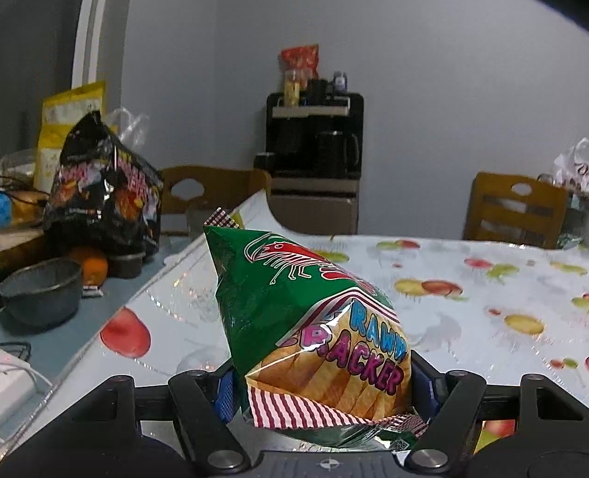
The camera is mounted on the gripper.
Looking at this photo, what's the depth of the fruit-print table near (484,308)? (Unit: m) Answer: Depth: 0.406 metres.
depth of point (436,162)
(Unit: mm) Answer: 1425 millimetres or so.
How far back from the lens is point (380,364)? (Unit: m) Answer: Roughly 0.102 metres from the viewpoint.
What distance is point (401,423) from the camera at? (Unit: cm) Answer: That's 10.5 centimetres.
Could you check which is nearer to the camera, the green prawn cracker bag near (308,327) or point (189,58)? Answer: The green prawn cracker bag near (308,327) is the nearer one.
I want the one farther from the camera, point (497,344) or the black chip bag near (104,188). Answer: The more distant is the black chip bag near (104,188).
